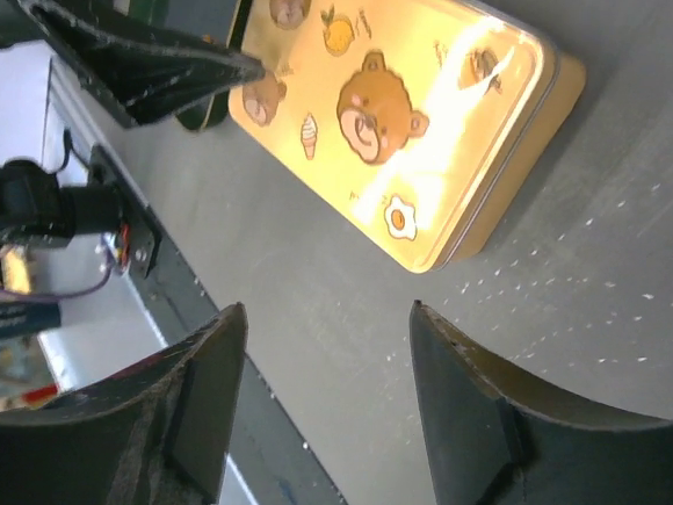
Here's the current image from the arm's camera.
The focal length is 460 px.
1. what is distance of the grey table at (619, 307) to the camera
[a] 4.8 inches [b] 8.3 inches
b
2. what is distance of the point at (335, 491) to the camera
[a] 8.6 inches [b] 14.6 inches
b
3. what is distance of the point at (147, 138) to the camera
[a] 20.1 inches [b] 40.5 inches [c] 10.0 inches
a
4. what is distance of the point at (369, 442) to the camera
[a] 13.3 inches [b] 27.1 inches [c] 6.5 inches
a
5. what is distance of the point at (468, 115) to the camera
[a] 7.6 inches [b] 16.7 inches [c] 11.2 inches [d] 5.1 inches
a
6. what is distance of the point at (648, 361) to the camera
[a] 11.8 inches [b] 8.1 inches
b
